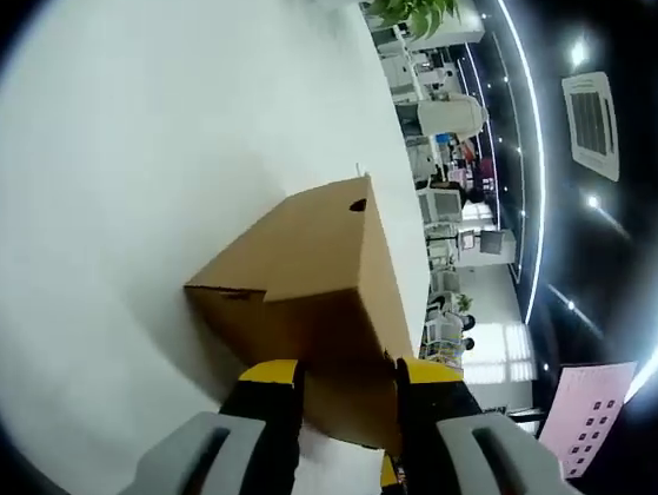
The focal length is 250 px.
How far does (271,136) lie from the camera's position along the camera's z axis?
239 mm

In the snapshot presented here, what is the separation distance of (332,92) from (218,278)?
0.381 m

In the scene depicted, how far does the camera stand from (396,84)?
2.428 m

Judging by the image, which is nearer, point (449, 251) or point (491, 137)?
point (449, 251)

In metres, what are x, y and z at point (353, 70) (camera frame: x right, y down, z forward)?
(0.052, -0.430, 0.489)

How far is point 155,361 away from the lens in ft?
0.389

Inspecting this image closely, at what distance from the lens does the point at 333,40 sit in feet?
1.324

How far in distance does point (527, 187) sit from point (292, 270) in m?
5.784

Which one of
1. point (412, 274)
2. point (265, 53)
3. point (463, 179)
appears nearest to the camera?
point (265, 53)

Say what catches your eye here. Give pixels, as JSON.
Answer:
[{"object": "white table", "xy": [120, 199]}, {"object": "brown cardboard shoe box", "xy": [308, 282]}, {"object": "pink sheet", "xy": [591, 417]}]

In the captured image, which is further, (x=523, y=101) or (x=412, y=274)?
(x=523, y=101)

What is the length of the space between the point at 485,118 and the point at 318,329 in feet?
9.257

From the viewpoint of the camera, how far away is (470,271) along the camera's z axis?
5995mm

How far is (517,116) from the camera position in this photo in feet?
11.014

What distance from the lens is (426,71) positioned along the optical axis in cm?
407.4

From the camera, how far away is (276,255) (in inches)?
5.39

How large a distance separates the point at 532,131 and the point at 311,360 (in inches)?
204.00

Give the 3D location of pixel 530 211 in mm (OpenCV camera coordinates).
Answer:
(4284, -793, 3988)
